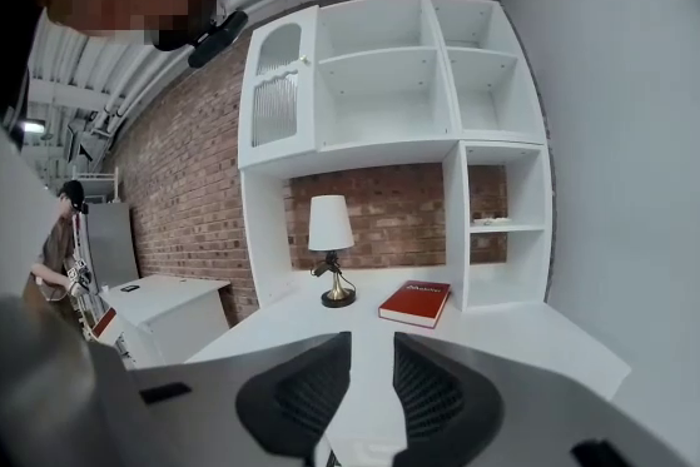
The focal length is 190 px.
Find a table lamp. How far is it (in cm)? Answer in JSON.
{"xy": [331, 239], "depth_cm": 58.8}
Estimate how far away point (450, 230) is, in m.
0.669
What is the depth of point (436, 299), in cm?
56.9
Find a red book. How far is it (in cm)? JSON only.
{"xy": [416, 302], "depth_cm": 57.0}
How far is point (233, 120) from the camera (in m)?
0.876
